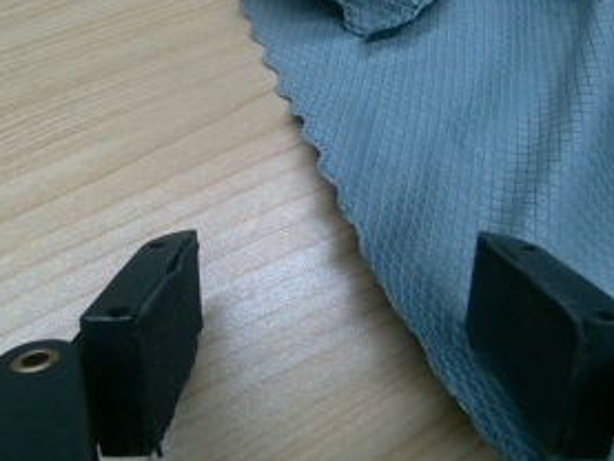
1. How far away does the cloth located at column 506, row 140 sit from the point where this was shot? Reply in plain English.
Estimated at 118 millimeters.
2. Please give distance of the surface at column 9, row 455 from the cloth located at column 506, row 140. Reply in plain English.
Straight line: 115 millimeters.
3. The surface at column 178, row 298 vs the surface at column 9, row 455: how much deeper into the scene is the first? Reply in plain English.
Roughly 31 millimeters.
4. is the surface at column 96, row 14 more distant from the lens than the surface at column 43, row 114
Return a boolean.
true
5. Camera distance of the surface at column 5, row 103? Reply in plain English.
Around 138 millimeters.
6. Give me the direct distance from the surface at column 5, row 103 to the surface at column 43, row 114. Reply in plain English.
Approximately 13 millimeters.
